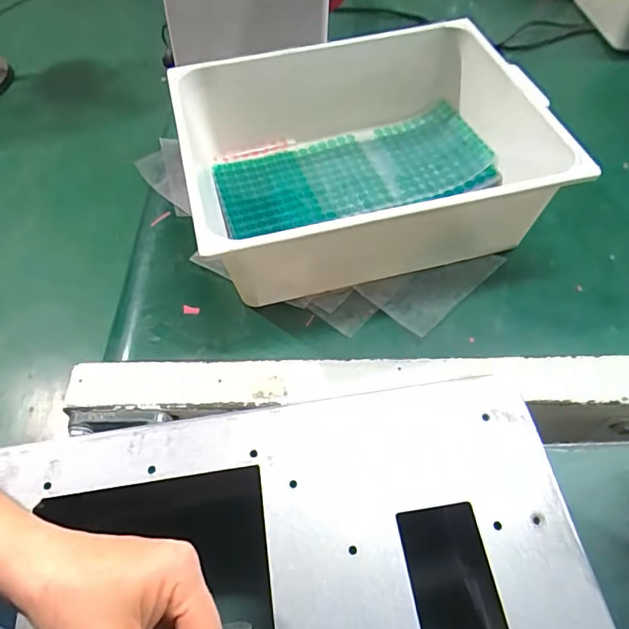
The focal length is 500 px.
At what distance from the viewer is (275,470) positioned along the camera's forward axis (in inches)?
11.42

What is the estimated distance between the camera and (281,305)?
0.508 metres

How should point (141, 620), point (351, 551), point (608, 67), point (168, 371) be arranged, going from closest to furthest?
point (141, 620)
point (351, 551)
point (168, 371)
point (608, 67)

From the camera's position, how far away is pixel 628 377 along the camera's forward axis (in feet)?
1.474

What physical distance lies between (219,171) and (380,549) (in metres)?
0.461

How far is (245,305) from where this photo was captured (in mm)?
512

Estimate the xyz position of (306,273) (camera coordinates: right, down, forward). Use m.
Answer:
(-0.007, -0.038, 0.452)

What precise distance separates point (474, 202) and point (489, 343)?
137mm

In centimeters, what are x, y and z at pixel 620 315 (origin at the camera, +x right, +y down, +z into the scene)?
(30.2, 0.1, 49.0)

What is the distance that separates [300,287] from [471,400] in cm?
22.2

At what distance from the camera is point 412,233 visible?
1.439ft

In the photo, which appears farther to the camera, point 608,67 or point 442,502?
point 608,67

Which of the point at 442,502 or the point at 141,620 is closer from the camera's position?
the point at 141,620

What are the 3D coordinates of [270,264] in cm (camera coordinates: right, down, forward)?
(-3.8, -4.3, 42.8)

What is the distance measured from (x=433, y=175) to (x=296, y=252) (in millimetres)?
263

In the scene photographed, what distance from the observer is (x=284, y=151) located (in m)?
0.617

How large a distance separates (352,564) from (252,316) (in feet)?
0.949

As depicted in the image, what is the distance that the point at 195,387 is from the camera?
1.506 ft

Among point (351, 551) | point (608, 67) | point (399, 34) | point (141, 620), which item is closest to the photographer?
point (141, 620)

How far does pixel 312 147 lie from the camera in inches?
23.85

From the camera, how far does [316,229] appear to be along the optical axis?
0.404 metres

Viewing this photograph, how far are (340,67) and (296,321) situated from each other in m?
0.331
